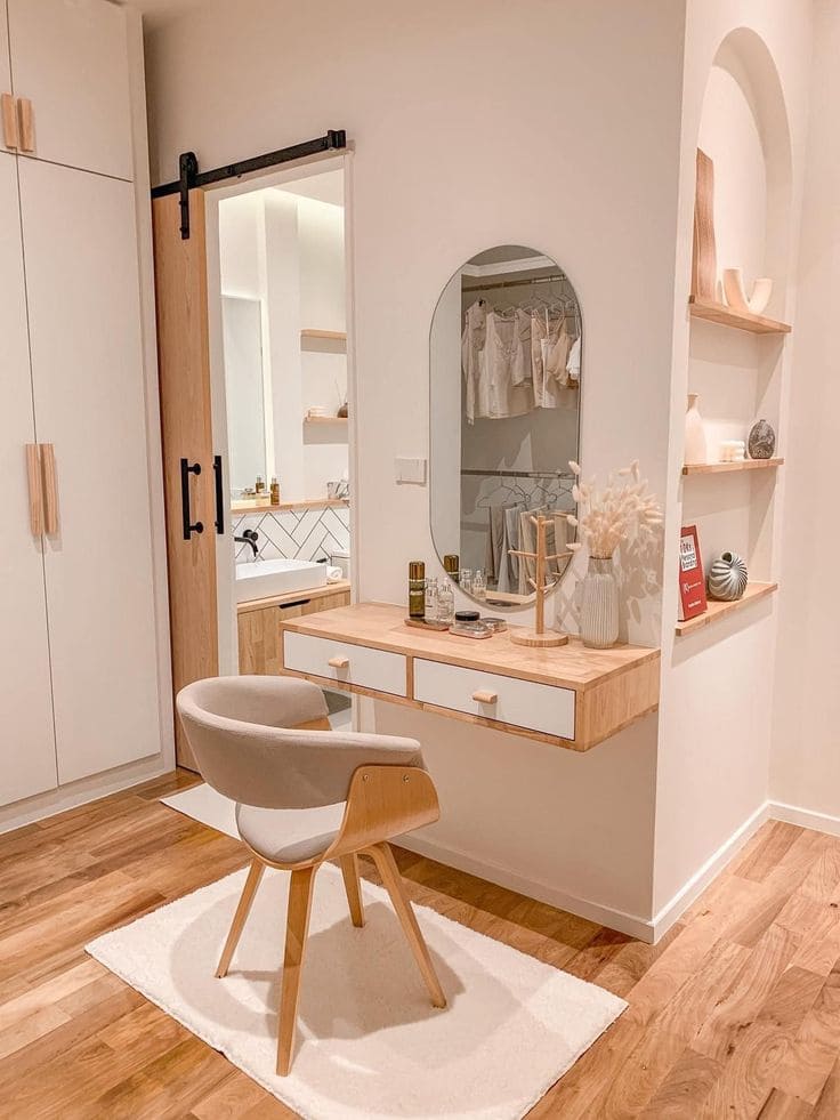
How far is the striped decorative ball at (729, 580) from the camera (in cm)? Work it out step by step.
Edge pixels: (727, 551), (727, 602)
Actual size ≈ 15.3 cm
Size in the image = 602 - 551 = 51 px
Focal length ≈ 900 px
Distance = focal length × actual size / size in the image = 900 × 15.3 / 51 = 270.0 cm
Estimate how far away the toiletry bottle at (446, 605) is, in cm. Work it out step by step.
Edge pixels: (446, 579), (446, 625)
Actual size ≈ 13.5 cm
Size in the image = 625 - 579 = 46 px
Distance = focal length × actual size / size in the image = 900 × 13.5 / 46 = 264.1 cm
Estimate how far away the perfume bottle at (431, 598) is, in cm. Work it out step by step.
Edge pixels: (431, 577), (431, 623)
Actual size ≈ 13.5 cm
Size in the image = 623 - 577 = 46 px
Distance = focal length × actual size / size in the image = 900 × 13.5 / 46 = 264.1 cm
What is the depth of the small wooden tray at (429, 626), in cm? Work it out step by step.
Edge pixels: (404, 623), (449, 629)
Actual size ≈ 13.1 cm
Size in the image = √((449 - 404)² + (629 - 623)²) = 45 px
Distance = focal length × actual size / size in the image = 900 × 13.1 / 45 = 262.0 cm
